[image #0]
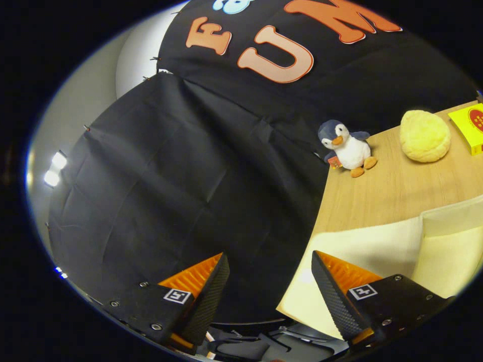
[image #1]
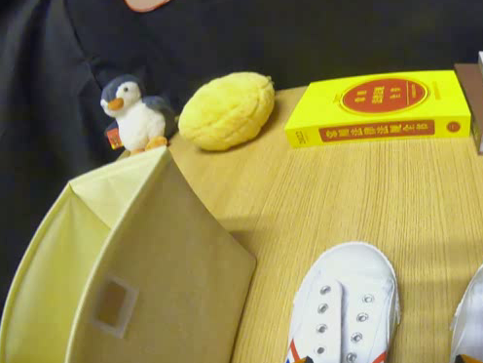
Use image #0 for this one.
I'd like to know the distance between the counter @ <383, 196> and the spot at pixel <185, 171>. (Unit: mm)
796 millimetres
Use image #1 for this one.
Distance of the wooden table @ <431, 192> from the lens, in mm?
304 millimetres
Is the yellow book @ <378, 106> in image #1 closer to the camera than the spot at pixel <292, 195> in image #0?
yes
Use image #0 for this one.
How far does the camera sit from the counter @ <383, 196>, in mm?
342 millimetres
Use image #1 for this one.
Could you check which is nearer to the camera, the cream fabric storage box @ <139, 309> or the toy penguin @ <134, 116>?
the cream fabric storage box
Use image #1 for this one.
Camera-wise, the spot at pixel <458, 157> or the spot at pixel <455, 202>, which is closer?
the spot at pixel <455, 202>
